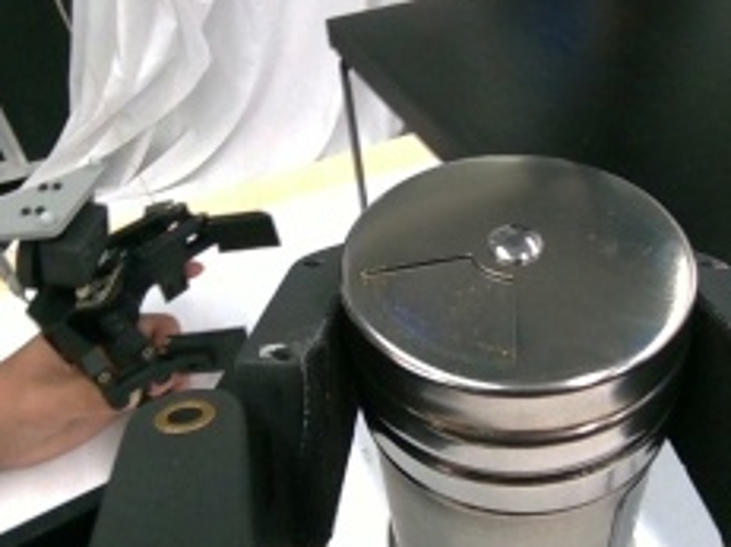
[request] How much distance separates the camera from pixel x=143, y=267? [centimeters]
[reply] Approx. 41.1 cm
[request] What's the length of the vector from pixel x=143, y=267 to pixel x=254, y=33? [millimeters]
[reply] Approx. 1537 mm
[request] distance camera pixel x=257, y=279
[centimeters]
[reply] Approx. 55.1 cm
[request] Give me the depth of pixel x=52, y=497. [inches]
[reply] Approx. 16.6 in
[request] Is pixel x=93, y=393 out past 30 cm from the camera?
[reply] Yep
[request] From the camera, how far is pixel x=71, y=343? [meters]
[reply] Approx. 0.370 m
